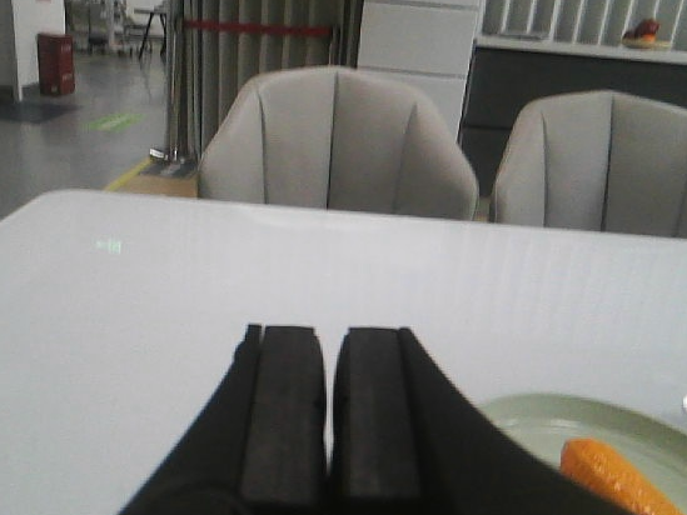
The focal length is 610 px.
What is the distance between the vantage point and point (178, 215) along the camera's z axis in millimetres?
806

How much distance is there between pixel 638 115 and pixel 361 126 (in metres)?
0.54

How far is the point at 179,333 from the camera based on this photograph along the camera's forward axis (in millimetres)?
534

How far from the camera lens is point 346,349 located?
0.356 ft

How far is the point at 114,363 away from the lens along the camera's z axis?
48.2cm

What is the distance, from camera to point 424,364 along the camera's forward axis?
0.329 ft

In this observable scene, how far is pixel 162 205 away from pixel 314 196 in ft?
1.34

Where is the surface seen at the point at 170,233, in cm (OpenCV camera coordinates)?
(-21.0, -3.0, 74.4)

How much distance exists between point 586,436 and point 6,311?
47.6 centimetres

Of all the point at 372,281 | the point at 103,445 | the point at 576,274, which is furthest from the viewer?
the point at 576,274

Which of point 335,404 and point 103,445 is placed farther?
point 103,445

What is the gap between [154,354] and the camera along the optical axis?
499 millimetres

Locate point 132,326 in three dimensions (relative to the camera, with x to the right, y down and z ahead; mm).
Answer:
(-184, 60, 537)

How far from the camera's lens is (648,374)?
54.2cm

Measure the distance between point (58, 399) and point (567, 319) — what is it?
0.47 m

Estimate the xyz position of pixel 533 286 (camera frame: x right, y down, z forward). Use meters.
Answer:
(0.215, 0.033, 0.702)

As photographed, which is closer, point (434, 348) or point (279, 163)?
point (434, 348)

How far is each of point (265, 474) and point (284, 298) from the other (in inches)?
21.36

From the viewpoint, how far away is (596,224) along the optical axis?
1.23 metres

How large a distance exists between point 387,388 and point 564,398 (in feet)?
1.27

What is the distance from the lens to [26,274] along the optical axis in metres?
0.60

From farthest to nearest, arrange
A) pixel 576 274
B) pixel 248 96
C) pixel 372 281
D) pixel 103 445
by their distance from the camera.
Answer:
pixel 248 96
pixel 576 274
pixel 372 281
pixel 103 445

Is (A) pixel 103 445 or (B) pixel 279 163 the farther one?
(B) pixel 279 163
